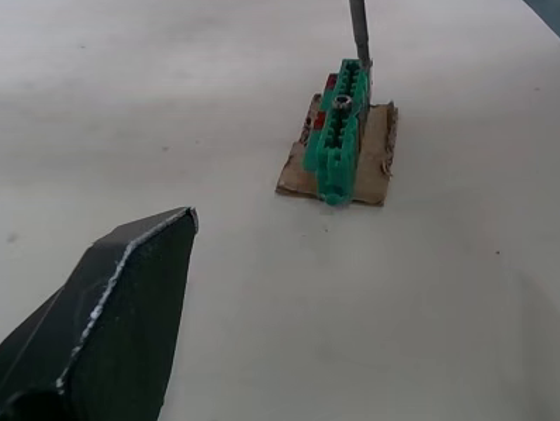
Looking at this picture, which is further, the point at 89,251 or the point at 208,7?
the point at 208,7

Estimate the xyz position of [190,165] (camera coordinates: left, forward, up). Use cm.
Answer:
(2.4, 15.3, 1.2)

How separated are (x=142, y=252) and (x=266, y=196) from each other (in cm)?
6.5

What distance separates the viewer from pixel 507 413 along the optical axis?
3.76 inches

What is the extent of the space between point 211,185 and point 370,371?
0.066m

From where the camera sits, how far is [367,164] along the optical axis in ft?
0.468

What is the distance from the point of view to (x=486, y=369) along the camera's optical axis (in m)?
0.101

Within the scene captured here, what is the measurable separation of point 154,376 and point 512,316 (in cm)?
7.0

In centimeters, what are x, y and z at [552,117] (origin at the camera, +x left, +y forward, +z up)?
(-7.8, 15.1, 2.7)

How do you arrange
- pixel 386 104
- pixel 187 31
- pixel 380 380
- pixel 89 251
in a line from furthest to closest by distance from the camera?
pixel 187 31 → pixel 386 104 → pixel 380 380 → pixel 89 251

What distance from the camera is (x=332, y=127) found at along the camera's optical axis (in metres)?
0.135

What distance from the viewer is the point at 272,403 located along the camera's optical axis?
10.3 cm

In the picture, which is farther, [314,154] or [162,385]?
[314,154]

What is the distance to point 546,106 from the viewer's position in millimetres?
155

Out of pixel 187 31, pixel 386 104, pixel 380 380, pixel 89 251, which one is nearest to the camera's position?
pixel 89 251

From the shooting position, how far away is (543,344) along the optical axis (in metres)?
0.103

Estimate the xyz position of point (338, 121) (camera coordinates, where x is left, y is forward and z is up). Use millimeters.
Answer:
(-14, 136, 22)

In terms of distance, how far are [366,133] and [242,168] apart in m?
0.035

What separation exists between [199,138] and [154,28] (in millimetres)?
72

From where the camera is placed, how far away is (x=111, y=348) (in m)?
0.069

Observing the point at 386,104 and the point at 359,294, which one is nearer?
the point at 359,294

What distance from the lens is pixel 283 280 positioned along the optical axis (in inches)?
4.82

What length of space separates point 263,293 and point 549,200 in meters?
0.072
